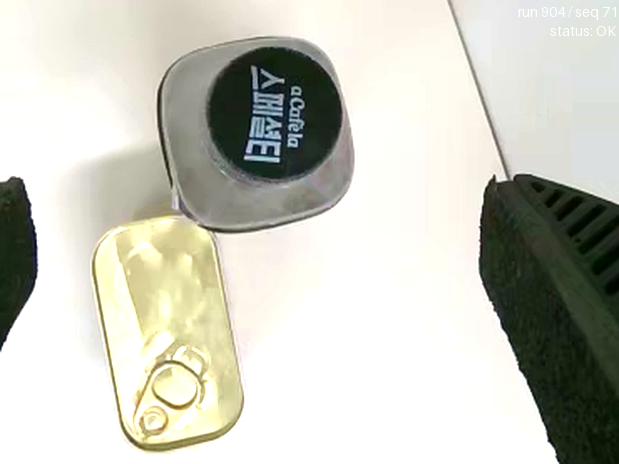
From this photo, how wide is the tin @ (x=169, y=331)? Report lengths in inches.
2.1 inches or so.

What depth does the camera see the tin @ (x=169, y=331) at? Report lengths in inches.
Its depth is about 11.4 inches.

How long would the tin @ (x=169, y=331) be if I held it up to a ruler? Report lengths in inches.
That's around 3.9 inches.

